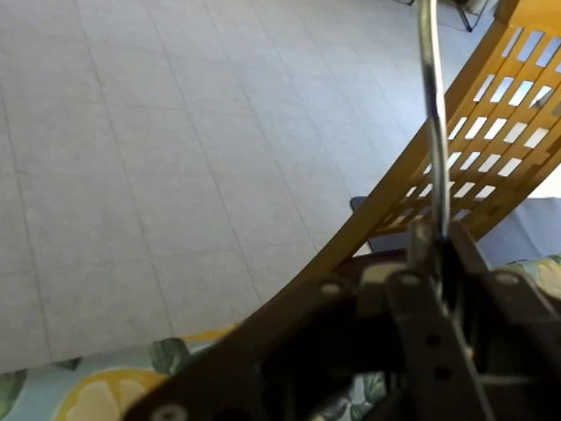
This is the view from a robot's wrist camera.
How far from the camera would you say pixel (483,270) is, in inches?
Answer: Around 5.2 inches.
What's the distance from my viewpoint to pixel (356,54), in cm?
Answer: Around 223.3 centimeters.
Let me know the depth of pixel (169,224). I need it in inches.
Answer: Around 51.1 inches.
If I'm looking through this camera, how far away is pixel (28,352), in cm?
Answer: Around 100.5 centimeters.
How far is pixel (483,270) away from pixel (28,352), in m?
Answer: Around 1.026 meters.
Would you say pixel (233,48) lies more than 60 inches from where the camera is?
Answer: Yes.
